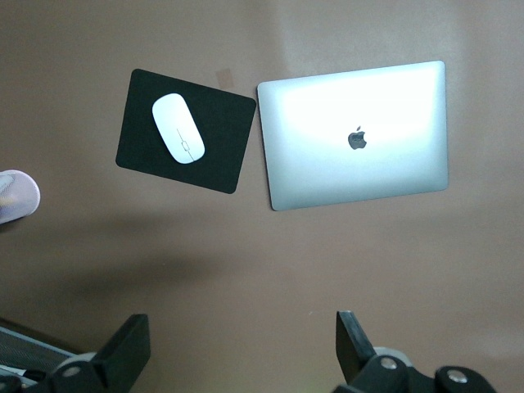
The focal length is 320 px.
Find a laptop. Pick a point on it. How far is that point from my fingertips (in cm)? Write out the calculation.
Where the fingertips would meet: pixel (244, 320), depth ≈ 16.4 cm
Laptop: pixel (355, 135), depth ≈ 52.1 cm
Ahead = object depth - fingertip depth = 52.1 - 16.4 = 35.7 cm
Right of the fingertips ≈ 16.0 cm
Down from the fingertips ≈ -16.8 cm
Distance = sqrt(ahead^2 + right^2 + down^2) = sqrt(35.7^2 + 16.0^2 + (-16.8)^2) = 42.6 cm
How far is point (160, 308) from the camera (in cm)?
57.3
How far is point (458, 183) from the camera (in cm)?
54.2
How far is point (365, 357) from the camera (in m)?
0.11
